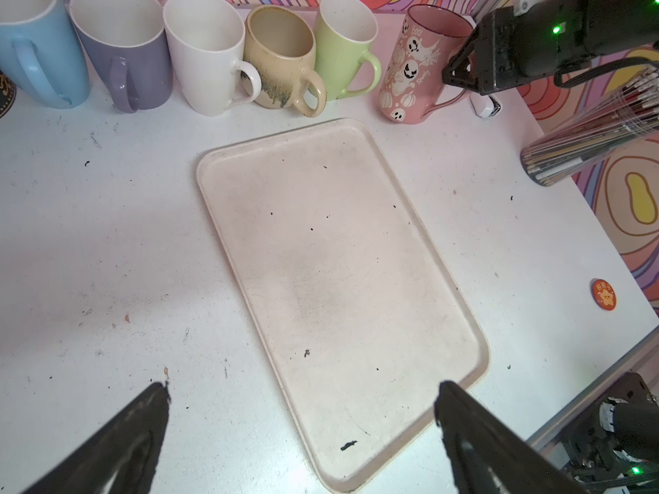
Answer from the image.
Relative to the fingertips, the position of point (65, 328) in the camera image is higher.
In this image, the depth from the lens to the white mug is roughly 31.5 centimetres.
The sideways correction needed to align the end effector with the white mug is 10.6 centimetres to the left.
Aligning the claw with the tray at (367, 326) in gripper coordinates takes 8.3 centimetres to the right and 15.1 centimetres down.
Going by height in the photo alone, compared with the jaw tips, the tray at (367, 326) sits higher.
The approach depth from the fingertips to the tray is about 19.8 centimetres.
